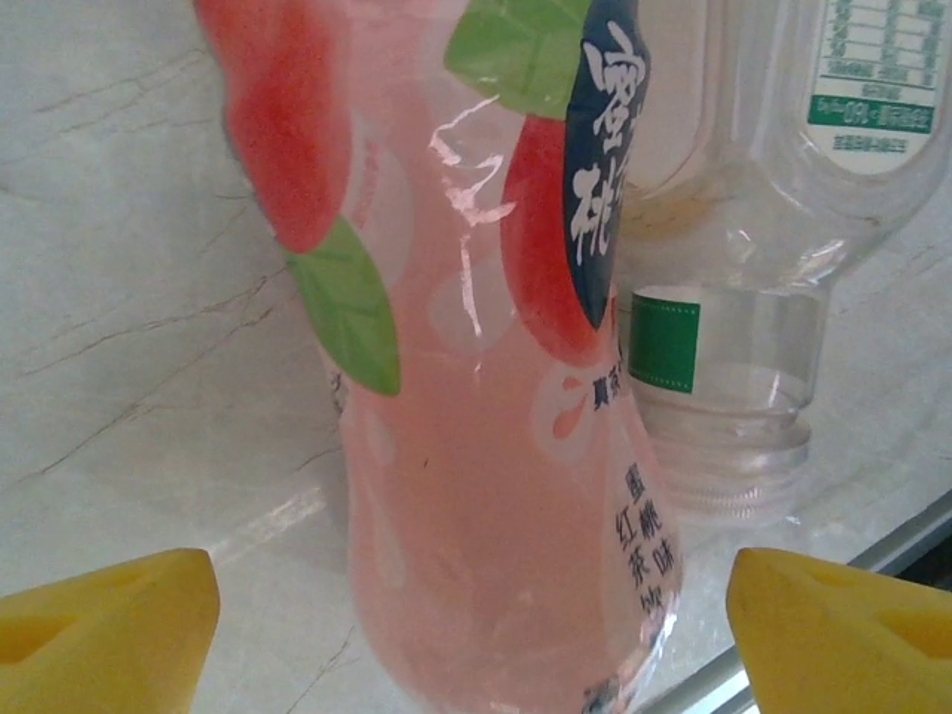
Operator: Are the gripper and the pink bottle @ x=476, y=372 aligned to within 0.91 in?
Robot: No
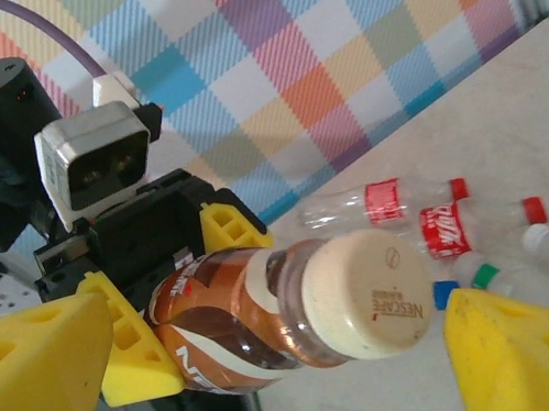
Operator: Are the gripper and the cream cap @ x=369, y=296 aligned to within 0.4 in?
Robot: No
